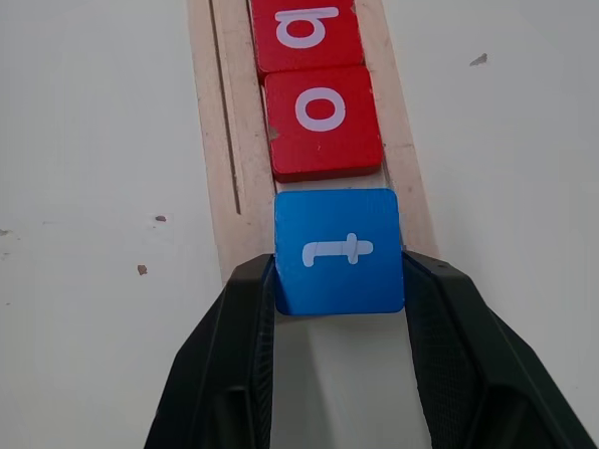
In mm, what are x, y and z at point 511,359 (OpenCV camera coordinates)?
(33, 21, 61)

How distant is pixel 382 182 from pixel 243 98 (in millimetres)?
48

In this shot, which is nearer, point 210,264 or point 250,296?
point 250,296

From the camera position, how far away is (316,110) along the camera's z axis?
4.35 inches

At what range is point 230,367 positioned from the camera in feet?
0.203

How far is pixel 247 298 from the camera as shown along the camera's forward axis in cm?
7.4

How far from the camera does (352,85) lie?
112mm

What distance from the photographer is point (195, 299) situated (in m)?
0.117

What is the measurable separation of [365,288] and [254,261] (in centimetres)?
2.7

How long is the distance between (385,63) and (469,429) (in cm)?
10.3

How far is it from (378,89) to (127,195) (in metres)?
0.084

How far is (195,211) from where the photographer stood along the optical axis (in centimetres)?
12.1

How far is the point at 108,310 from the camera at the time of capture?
11.9cm

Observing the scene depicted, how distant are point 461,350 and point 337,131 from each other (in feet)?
0.219

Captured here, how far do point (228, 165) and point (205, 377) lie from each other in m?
0.069

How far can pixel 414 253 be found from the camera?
9.6 cm

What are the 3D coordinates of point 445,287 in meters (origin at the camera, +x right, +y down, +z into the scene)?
(0.027, 0.012, 0.074)

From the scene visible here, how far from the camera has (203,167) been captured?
122 millimetres

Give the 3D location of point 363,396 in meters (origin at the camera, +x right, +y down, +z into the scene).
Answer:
(0.017, 0.047, 0.107)

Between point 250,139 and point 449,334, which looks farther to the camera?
point 250,139

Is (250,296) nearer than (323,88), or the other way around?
(250,296)
